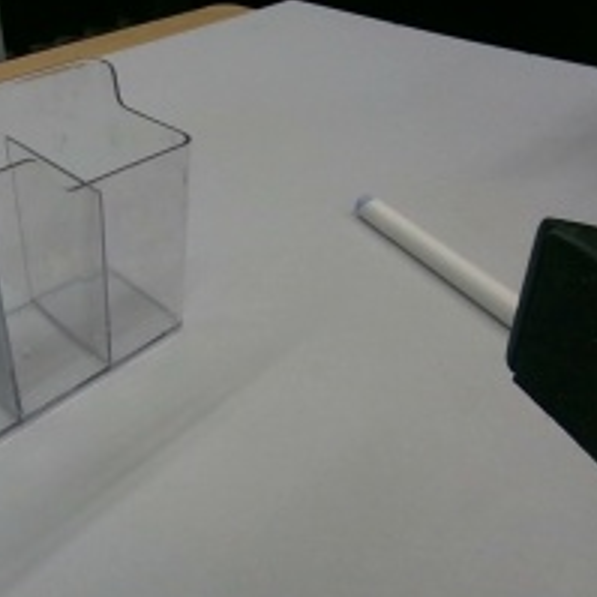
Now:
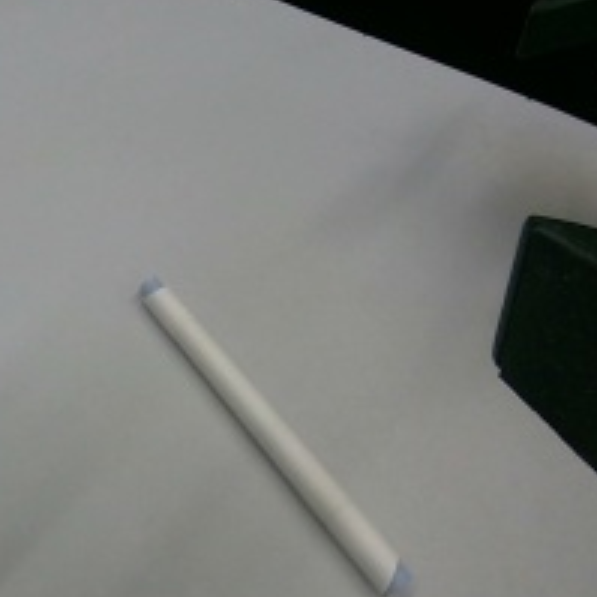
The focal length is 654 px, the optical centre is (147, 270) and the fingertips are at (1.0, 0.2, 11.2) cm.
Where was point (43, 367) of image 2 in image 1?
[283, 248]
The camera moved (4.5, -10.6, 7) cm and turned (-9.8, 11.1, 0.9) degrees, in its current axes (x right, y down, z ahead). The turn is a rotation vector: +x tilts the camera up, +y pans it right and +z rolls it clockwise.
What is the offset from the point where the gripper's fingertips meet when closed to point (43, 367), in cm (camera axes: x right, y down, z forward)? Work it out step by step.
Match in image 1: (283, 248)
Lens distortion: small
Corrected for the turn = (283, 248) rotated by (9.8, -11.1, -0.9) degrees = (154, 134)
Disparity in y = 134 - 367 = -233 px
Pixels from centre = 134 - 270 = -136 px
Depth = (focal length * move down - pixels from centre * move ahead) / disparity = (654 * (-10.6) - (-136) * 7) / (-233) = (-6932.4 - (-952)) / (-233) = -5980.4 / (-233) = 25.7 cm
Right of the camera = (x - centre x) * depth / focal length = (43 - 147) * 25.7 / 654 = -4.1 cm
Down from the camera = (y - centre y) * depth / focal length = (367 - 270) * 25.7 / 654 = 3.8 cm
Offset = (right, down, depth) - fingertips = (-4.1, 3.8, 25.7) - (1.0, 0.2, 11.2) = (-5.1, 3.6, 14.5) cm
Between the fingers? no
